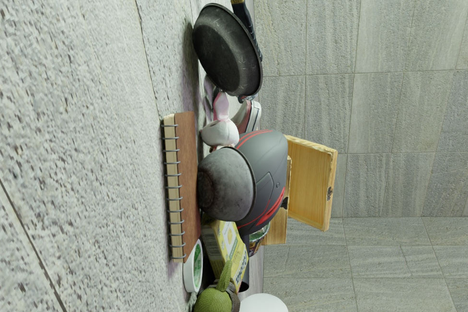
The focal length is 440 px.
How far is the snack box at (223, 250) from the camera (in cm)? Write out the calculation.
Edges: (212, 218), (238, 292)
True span: about 16.4 cm
Apparent span = sqrt((238 - 212)^2 + (292 - 218)^2) = 78 px
Depth = focal length * true span / apparent span = 440 * 16.4 / 78 = 92.5 cm
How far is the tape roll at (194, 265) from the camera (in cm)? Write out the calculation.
Edges: (197, 239), (197, 292)
True span: about 9.6 cm
Apparent span = 292 - 239 = 53 px
Depth = focal length * true span / apparent span = 440 * 9.6 / 53 = 79.7 cm
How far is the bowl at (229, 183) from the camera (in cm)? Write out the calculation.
Edges: (227, 146), (226, 221)
True span: about 13.8 cm
Apparent span = sqrt((227 - 226)^2 + (221 - 146)^2) = 75 px
Depth = focal length * true span / apparent span = 440 * 13.8 / 75 = 81.0 cm
